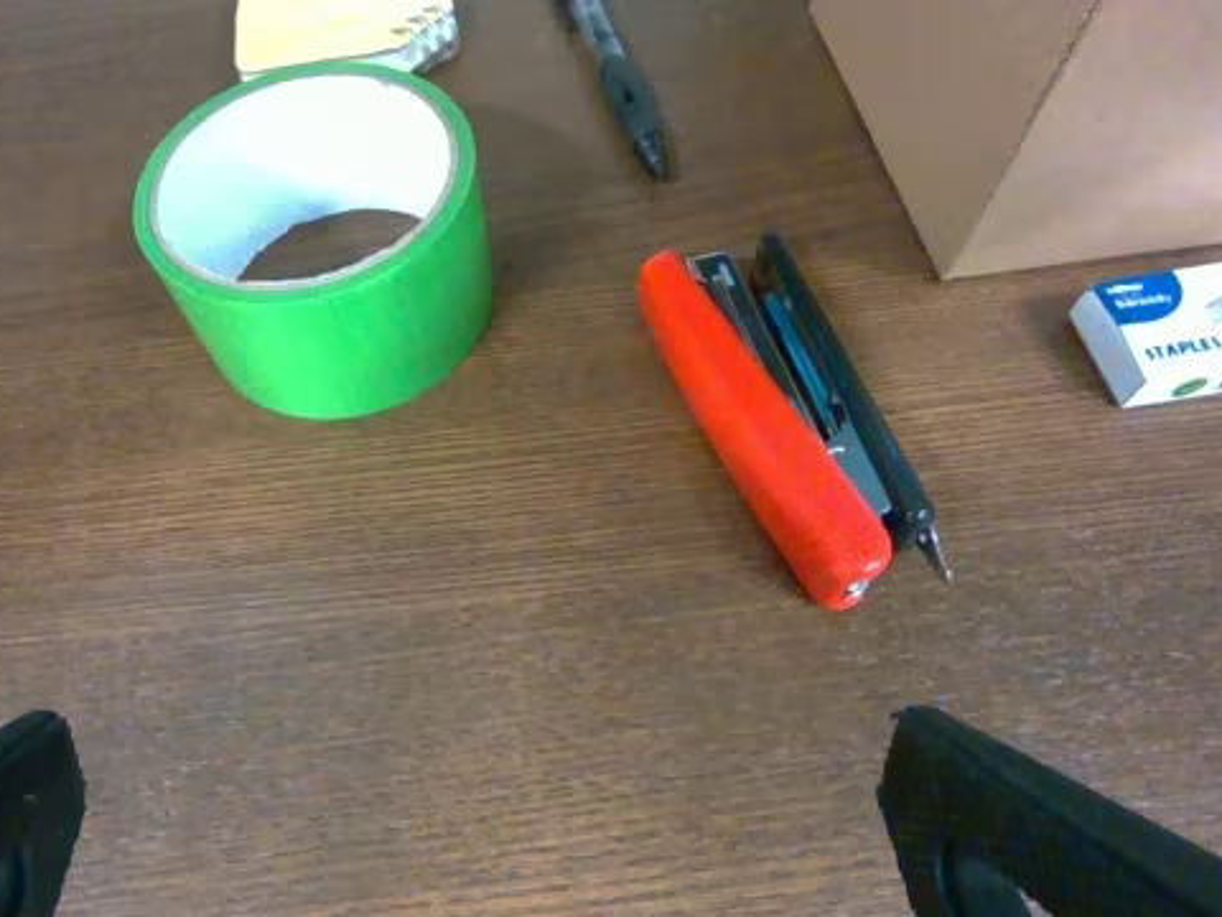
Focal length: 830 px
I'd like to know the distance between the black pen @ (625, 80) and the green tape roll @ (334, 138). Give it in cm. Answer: 10.5 cm
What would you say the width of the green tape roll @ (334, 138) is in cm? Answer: 8.0 cm
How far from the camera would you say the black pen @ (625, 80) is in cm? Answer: 28.2 cm
